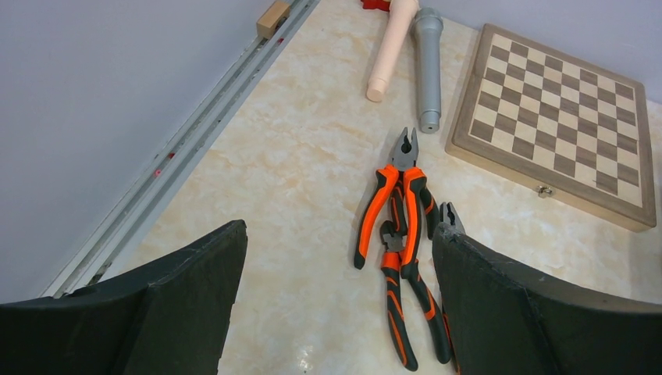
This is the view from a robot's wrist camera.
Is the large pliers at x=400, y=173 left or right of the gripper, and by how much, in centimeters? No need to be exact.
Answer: 8 to the right
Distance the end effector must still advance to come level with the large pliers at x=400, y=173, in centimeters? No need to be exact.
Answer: 20
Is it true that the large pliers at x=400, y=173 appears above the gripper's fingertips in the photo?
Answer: yes
